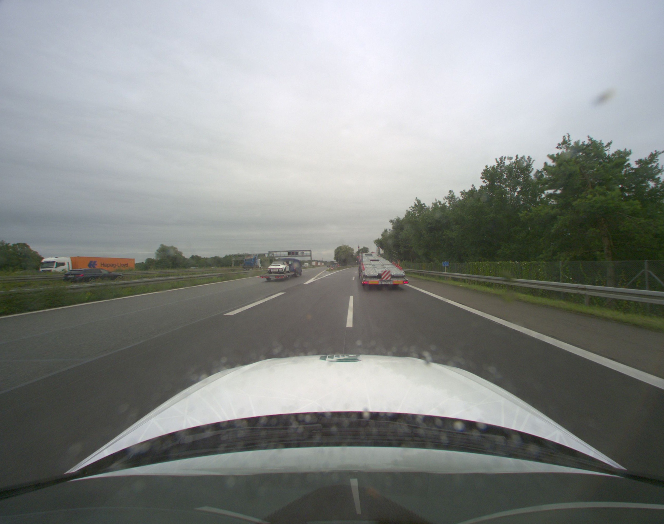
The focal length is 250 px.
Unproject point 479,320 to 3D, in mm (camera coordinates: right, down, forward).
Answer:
(3762, 1556, 6563)

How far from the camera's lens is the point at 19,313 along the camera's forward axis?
8202 millimetres

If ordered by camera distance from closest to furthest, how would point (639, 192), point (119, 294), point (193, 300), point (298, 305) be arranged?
point (298, 305) → point (193, 300) → point (119, 294) → point (639, 192)

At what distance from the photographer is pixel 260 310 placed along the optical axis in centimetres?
843

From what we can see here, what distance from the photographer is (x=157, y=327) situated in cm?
618

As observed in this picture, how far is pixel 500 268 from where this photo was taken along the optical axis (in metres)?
15.2

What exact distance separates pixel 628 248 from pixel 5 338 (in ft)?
74.5

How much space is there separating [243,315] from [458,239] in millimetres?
23663

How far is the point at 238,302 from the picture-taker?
33.6ft

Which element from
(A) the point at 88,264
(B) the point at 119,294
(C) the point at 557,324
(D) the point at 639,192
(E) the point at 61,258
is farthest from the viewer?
(A) the point at 88,264

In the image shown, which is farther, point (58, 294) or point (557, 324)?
point (58, 294)

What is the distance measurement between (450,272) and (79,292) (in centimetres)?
2410

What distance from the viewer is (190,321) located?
22.6 feet

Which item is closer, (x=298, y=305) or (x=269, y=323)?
(x=269, y=323)

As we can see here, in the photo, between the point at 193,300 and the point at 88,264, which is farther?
the point at 88,264

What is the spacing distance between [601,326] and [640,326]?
0.92 metres

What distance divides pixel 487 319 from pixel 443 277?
52.9 feet

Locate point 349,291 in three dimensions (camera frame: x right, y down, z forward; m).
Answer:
(0.70, 1.72, 14.09)

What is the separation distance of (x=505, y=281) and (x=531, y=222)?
17.1 ft

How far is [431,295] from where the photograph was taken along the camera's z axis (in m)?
11.8

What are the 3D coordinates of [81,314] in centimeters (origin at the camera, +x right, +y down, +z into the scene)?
(-834, 173, 811)

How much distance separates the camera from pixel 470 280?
15870 mm

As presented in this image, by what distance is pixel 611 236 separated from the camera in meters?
12.3
